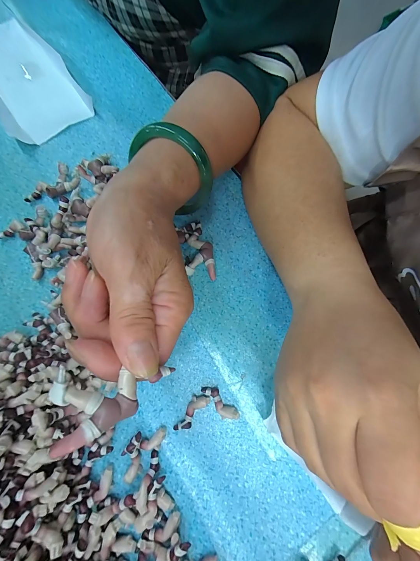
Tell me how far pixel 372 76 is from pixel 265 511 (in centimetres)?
34.3

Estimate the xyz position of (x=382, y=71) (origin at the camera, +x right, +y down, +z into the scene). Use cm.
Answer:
(12.4, -15.0, 17.5)

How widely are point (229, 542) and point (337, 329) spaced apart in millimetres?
193

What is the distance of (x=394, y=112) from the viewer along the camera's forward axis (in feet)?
0.58

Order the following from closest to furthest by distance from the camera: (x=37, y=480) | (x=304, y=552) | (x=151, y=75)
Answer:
1. (x=37, y=480)
2. (x=304, y=552)
3. (x=151, y=75)

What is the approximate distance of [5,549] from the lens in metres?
0.15

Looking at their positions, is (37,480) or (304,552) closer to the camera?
(37,480)

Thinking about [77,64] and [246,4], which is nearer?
[246,4]

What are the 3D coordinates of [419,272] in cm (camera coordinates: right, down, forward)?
(18.9, -0.7, 22.3)

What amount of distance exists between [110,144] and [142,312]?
0.817 ft

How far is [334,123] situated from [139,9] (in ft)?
0.88

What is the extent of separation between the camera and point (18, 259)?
0.804 ft

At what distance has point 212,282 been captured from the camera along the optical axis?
24.3cm

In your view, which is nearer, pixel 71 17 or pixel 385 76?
pixel 385 76

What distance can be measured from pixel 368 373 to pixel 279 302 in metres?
0.13

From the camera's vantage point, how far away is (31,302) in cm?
23.5

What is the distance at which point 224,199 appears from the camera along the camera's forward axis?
26.5 cm

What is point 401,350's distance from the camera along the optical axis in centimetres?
11.7

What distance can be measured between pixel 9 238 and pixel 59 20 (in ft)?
1.10

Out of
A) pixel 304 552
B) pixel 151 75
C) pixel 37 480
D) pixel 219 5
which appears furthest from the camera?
pixel 151 75

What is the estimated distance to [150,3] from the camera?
0.27 metres

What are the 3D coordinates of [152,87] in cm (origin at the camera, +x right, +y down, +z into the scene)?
(-7.3, -24.2, 30.5)

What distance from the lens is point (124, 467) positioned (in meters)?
0.20
